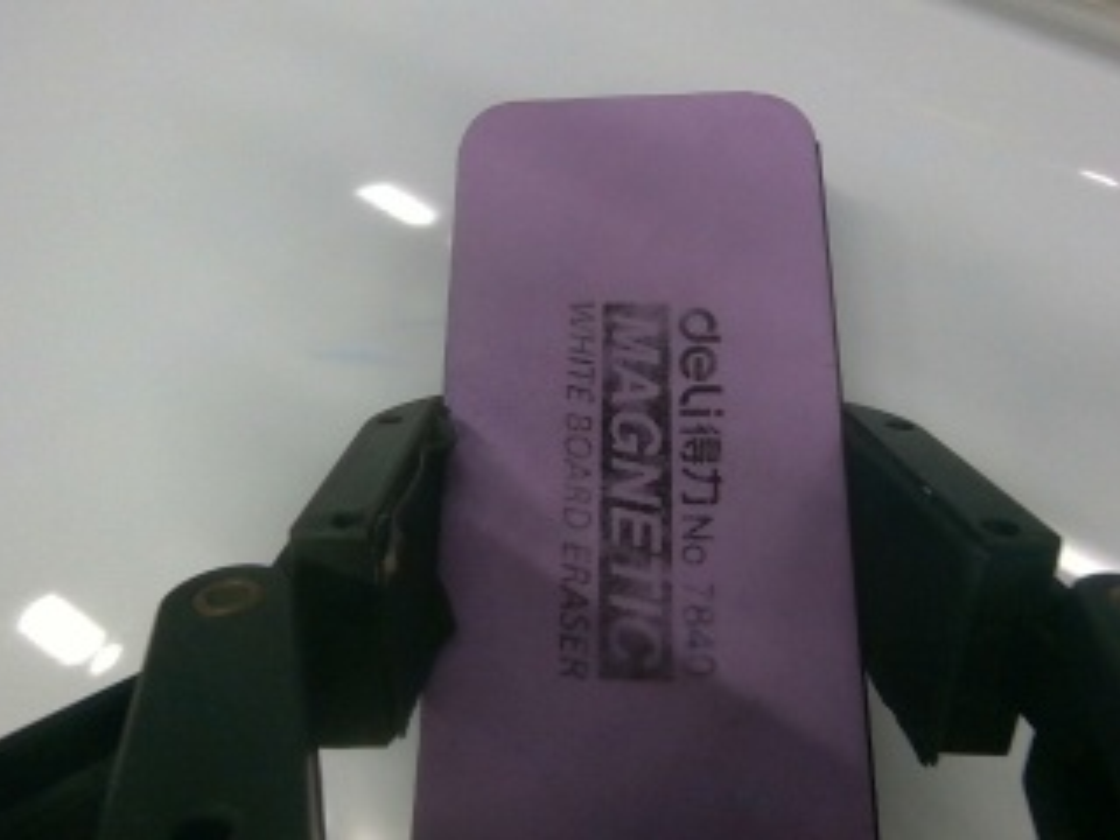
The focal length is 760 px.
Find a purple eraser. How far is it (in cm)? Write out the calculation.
Position in the image: (645, 708)
Edges: (449, 467), (841, 467)
Size in the image = 841 - 449 = 392 px
True size ~ 4.3 cm
Depth = focal length * true size / size in the image = 760 * 4.3 / 392 = 8.3 cm
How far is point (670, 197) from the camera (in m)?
0.089
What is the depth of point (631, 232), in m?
0.089
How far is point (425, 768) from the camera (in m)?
0.079
